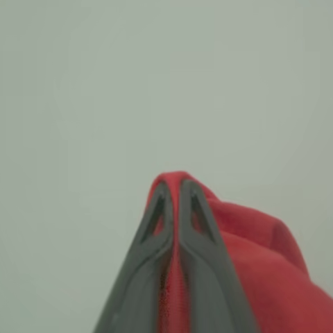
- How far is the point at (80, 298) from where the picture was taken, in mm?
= 529
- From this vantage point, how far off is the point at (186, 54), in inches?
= 17.8
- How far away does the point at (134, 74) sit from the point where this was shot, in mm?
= 469
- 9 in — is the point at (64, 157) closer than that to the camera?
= no
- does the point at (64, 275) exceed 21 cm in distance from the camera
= yes
